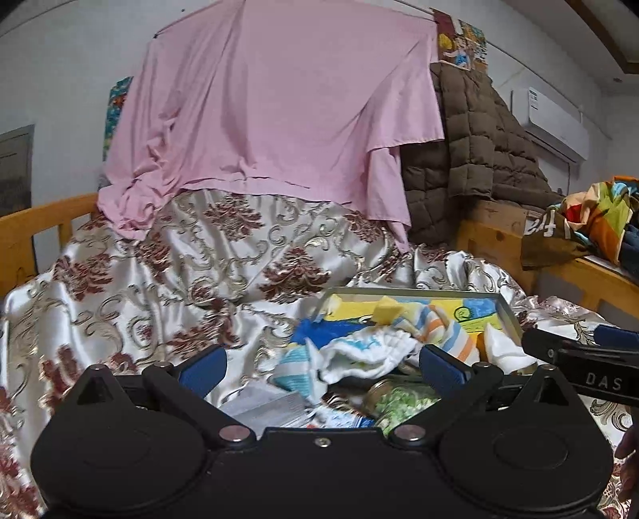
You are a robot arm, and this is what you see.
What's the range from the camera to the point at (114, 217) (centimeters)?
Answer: 63.9
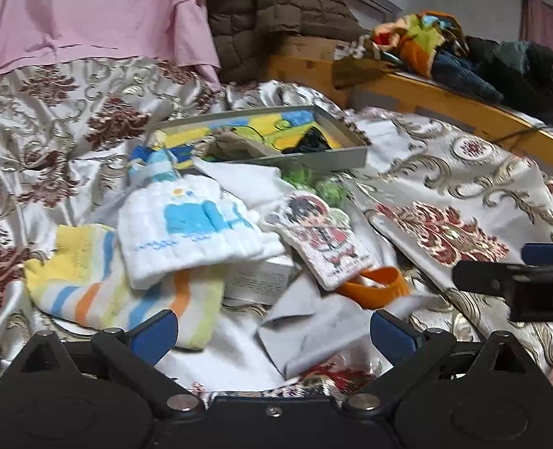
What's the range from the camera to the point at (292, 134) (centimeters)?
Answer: 58.4
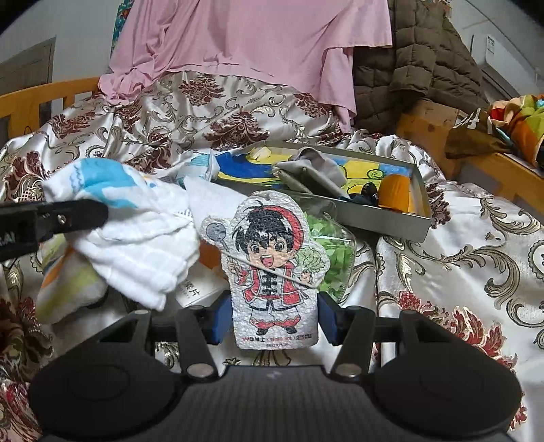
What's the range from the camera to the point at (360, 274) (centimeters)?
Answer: 25.2
